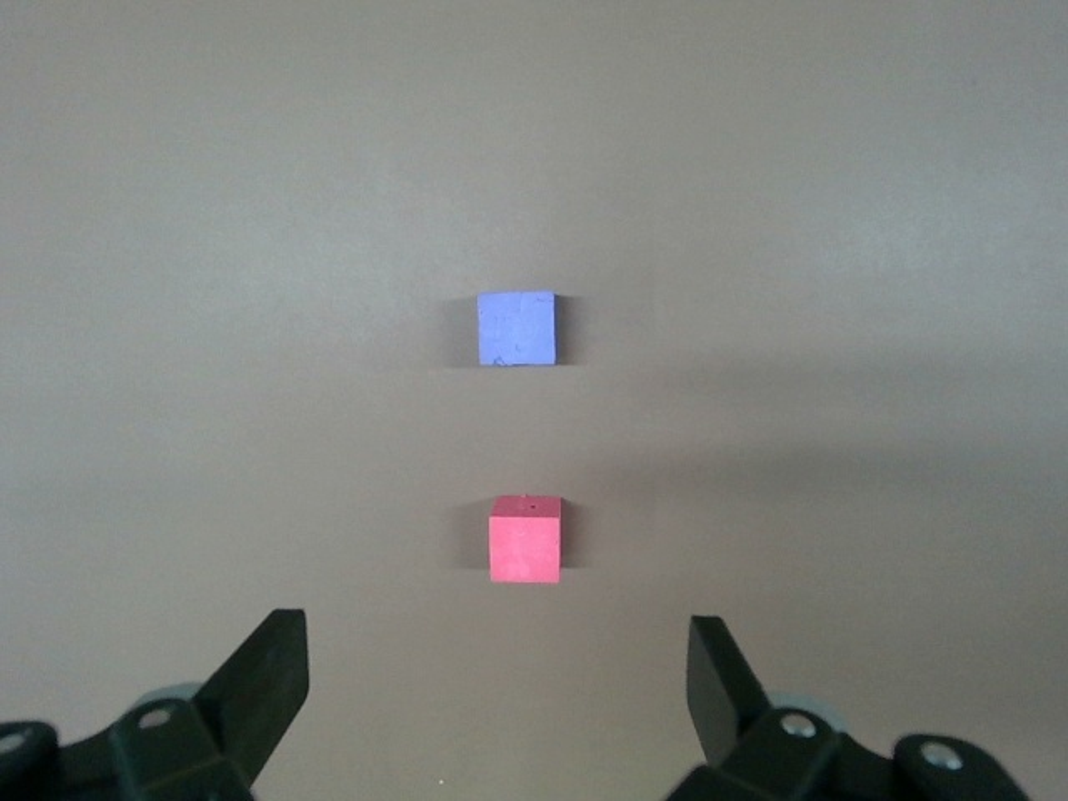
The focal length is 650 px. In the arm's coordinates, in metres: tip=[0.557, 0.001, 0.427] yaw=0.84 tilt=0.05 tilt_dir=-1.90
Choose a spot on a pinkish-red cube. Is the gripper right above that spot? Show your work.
Pinkish-red cube: pixel (524, 521)
Spot straight below the gripper: (551, 424)
Offset right in the picture: about -0.023 m
Offset up in the picture: about -0.076 m
Picture right, in the arm's axes = (cos(yaw), sin(yaw)) = (cos(0.84), sin(0.84)) = (0.667, 0.745)
Picture up, in the arm's axes = (-sin(yaw), cos(yaw)) = (-0.745, 0.667)
Move = offset right * picture right + offset up * picture up = -0.023 * (0.667, 0.745) + (-0.076) * (-0.745, 0.667) = (0.041, -0.068) m
Goal = tip + move = (0.557, 0.001) + (0.041, -0.068) = (0.598, -0.067) m
Length of the move = sqrt(0.041^2 + (-0.068)^2) = 0.079 m
Lined up (within 0.02 m)? 0.079 >= 0.02, so no
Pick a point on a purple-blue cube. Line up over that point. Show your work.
Purple-blue cube: pixel (518, 321)
Spot straight below the gripper: (551, 424)
Offset right in the picture: about -0.024 m
Offset up in the picture: about 0.093 m
Picture right, in the arm's axes = (cos(yaw), sin(yaw)) = (cos(0.84), sin(0.84)) = (0.667, 0.745)
Picture up, in the arm's axes = (-sin(yaw), cos(yaw)) = (-0.745, 0.667)
Move = offset right * picture right + offset up * picture up = -0.024 * (0.667, 0.745) + 0.093 * (-0.745, 0.667) = (-0.085, 0.044) m
Goal = tip + move = (0.557, 0.001) + (-0.085, 0.044) = (0.472, 0.045) m
Length of the move = sqrt((-0.085)^2 + 0.044^2) = 0.096 m
Lined up before moving (within 0.02 m)? 0.096 >= 0.02, so no
